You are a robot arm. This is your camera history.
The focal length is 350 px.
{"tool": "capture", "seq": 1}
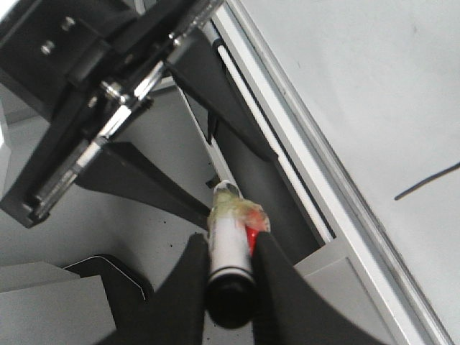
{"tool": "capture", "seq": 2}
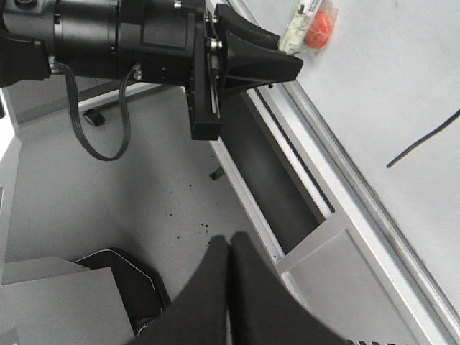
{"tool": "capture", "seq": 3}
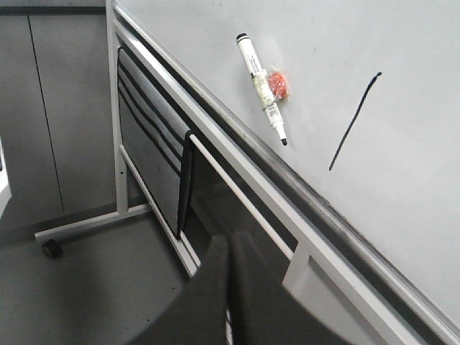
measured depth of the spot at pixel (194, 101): 0.606 meters
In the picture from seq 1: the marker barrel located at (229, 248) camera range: 0.102 meters
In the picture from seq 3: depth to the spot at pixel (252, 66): 0.393 meters
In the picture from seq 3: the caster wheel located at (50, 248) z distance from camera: 1.282 meters
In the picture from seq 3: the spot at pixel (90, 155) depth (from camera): 1.178 meters
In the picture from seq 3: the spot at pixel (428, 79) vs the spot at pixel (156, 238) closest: the spot at pixel (428, 79)
